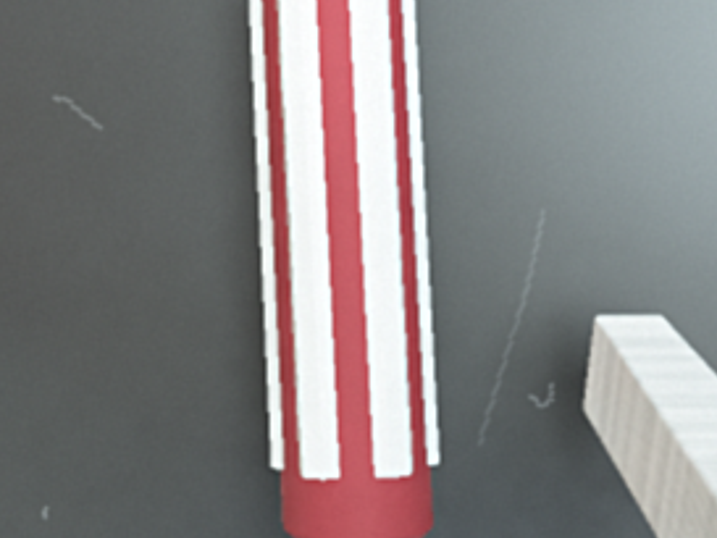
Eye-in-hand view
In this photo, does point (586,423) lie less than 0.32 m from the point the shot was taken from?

yes

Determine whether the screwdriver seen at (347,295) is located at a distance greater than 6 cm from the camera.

yes

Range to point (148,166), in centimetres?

17.4 cm

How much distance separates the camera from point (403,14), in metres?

0.159 m

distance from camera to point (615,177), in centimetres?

16.9 cm

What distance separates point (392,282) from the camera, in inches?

6.1 in

